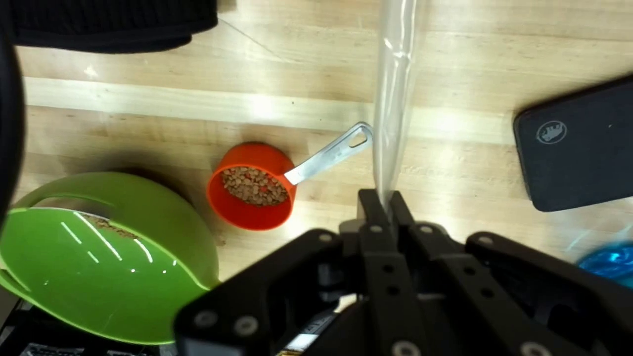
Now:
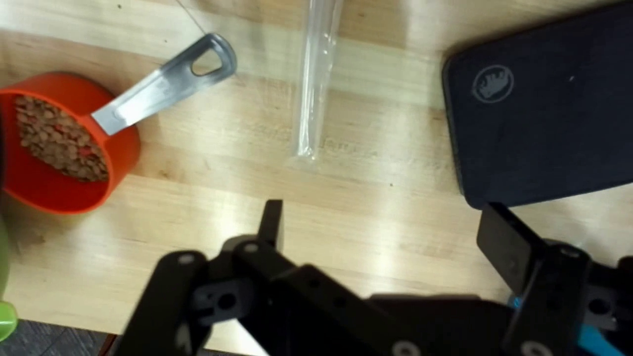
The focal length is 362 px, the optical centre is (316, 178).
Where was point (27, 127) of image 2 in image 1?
[228, 176]
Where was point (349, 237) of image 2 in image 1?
hidden
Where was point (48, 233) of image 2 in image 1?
[229, 239]
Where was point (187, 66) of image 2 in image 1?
[345, 142]
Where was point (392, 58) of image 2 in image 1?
[476, 117]
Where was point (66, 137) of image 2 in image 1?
[252, 181]
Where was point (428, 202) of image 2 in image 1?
[503, 205]
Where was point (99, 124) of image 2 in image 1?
[288, 179]
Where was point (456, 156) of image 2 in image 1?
[525, 177]
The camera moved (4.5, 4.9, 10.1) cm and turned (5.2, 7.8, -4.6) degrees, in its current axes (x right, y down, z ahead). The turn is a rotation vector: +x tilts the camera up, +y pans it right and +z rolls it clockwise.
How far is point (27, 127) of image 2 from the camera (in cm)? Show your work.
Same point in image 1: (228, 176)
Lens distortion: small
Corrected for the turn = (228, 176) rotated by (-5.2, -7.8, 4.6) degrees = (172, 200)
Disparity in x = 172 - 27 = 145 px
Pixels from centre = 172 - 316 = -144 px
Depth = (focal length · move right - pixels from centre · move ahead) / disparity = (362 · 4.5 - (-144) · 10.1) / 145 = (1629 - (-1454.4)) / 145 = 3083.4 / 145 = 21.3 cm
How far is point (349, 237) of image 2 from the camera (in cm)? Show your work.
Same point in image 1: hidden, so can't triangulate
Depth ≈ 25.0 cm
